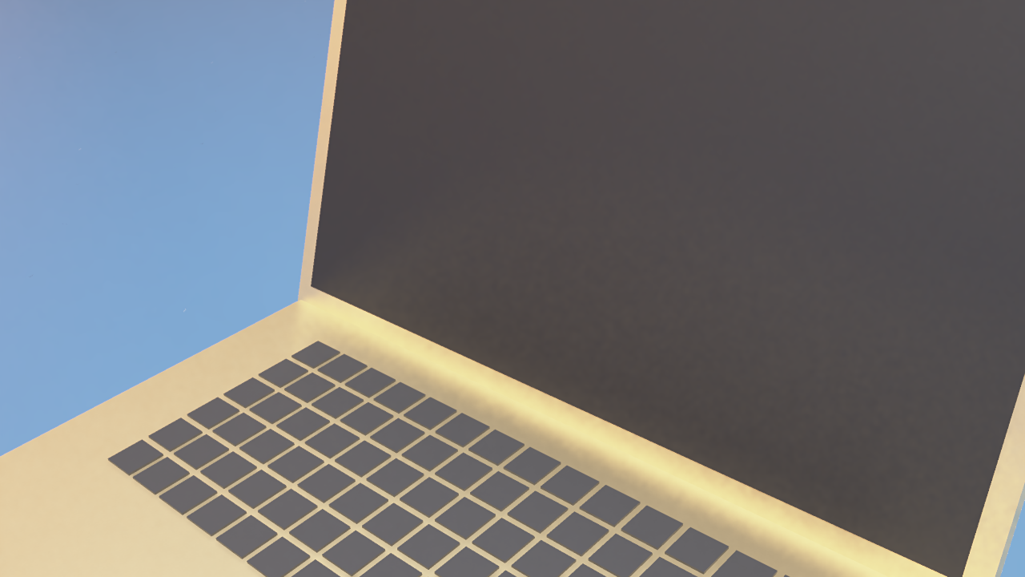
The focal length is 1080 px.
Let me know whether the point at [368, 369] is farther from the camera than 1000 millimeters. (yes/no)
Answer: No.
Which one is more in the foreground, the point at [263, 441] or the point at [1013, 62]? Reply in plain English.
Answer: The point at [1013, 62], it seems.
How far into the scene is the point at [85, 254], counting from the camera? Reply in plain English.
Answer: About 636 millimeters from the camera.
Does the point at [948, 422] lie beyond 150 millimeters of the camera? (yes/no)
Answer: Yes.
